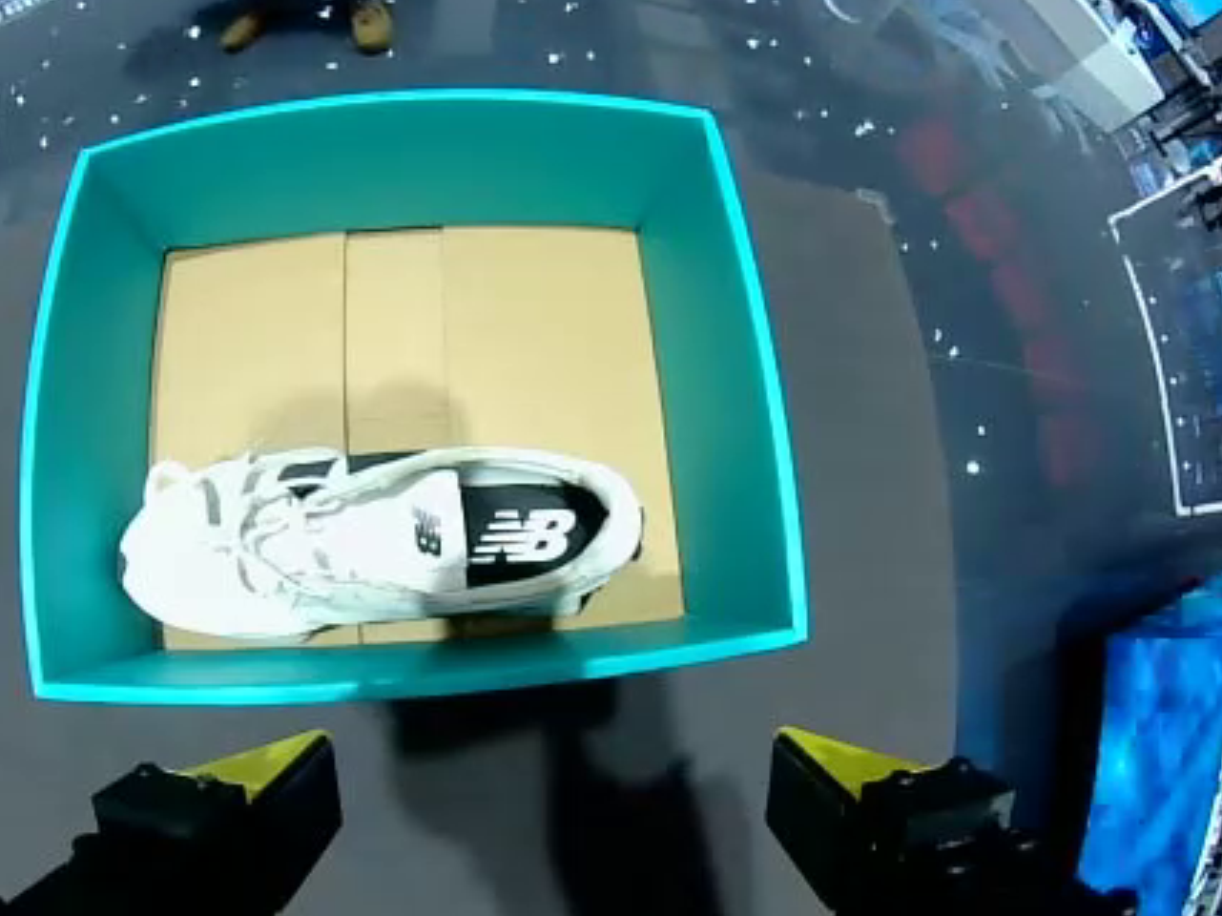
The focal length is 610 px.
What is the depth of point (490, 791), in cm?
36.9
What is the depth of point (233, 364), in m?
0.35
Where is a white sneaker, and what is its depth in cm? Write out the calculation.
Position in the image: (384, 539)
Opposite edges: (374, 457), (388, 623)
Span in the image = sqrt((388 - 374)^2 + (623 - 457)^2) = 167 px
Real span ≈ 7.9 cm
Distance from the camera = focal length * real span / span in the image = 610 * 7.9 / 167 = 28.9 cm
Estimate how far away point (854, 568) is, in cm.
43.4
